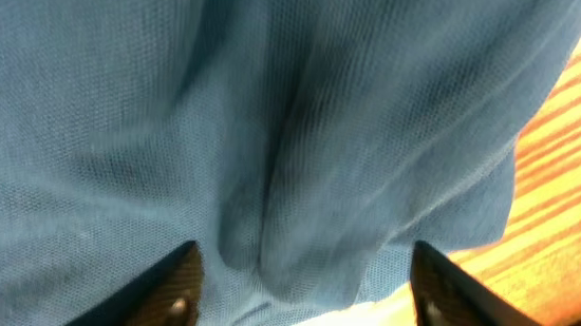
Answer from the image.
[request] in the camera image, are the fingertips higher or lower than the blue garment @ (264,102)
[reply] Lower.
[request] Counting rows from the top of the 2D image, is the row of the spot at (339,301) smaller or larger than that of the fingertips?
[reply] Larger.
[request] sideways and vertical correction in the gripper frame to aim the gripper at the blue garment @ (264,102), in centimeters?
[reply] Left by 1.1 cm / up by 3.9 cm.
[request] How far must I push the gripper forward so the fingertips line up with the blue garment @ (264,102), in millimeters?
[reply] Around 17 mm.
